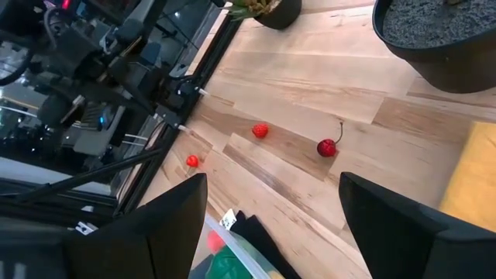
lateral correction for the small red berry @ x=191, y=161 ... left
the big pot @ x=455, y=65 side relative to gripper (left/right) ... right
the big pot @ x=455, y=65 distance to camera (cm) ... 19.4
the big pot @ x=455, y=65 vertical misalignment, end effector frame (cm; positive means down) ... -4.2
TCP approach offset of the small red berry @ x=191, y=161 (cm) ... 37.5
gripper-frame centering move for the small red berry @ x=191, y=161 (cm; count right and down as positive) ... [-13.9, 16.8]
